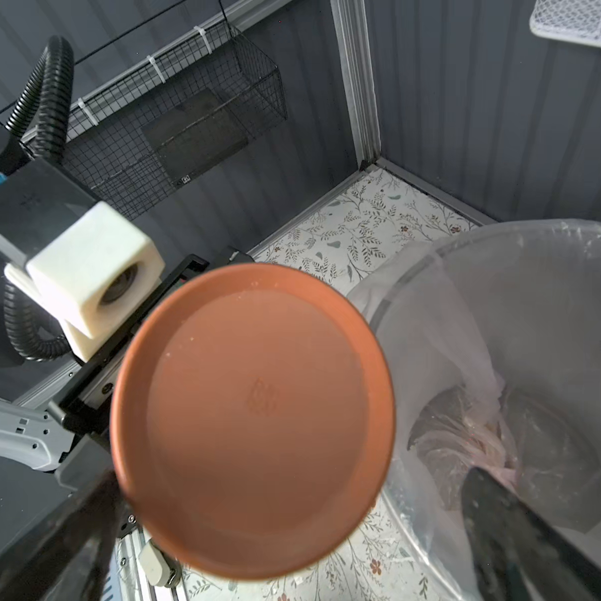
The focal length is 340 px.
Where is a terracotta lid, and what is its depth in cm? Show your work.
Location: (253, 407)
Edges: (118, 382), (389, 461)
Span in pixels = √((389 − 118)² + (461 − 382)²) = 282 px
Actual span ≈ 7.5 cm
Distance = focal length × actual span / span in pixels = 340 × 7.5 / 282 = 9.0 cm
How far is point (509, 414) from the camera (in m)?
0.451
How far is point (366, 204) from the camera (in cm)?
75.4
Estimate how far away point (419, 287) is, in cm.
27.6
